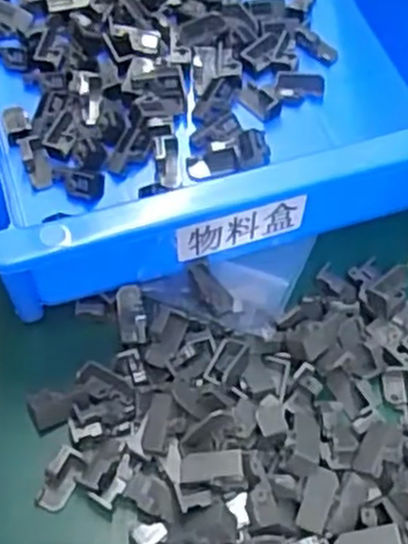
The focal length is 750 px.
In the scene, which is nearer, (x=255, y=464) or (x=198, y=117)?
(x=255, y=464)

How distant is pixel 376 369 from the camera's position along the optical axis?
0.288 metres

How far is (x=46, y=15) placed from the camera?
35.1 cm

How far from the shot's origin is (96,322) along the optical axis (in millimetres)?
297

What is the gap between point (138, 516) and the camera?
0.264 metres

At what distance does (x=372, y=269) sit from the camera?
0.307 meters

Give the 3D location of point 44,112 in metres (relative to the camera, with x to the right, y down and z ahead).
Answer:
(-0.070, -0.070, 0.325)

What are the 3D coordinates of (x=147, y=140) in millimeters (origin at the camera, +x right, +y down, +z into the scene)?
(-24, -56, 319)

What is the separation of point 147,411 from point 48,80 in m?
0.160

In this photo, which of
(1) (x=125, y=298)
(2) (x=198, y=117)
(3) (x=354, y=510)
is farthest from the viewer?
(2) (x=198, y=117)

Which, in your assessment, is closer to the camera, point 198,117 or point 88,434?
point 88,434

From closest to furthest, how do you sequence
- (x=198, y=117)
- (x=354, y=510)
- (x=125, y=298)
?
(x=354, y=510), (x=125, y=298), (x=198, y=117)

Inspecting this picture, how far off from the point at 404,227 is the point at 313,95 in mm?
74

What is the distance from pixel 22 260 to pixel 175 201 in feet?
0.174

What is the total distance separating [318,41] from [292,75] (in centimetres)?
2.8

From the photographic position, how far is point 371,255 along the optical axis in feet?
1.012

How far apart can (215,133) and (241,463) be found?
0.473ft

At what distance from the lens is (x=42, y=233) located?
0.777 feet

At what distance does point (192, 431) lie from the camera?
0.865 ft

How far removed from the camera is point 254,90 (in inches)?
13.43

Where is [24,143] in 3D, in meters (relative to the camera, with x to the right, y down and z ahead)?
(-0.076, -0.054, 0.314)

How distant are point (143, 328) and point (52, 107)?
110mm
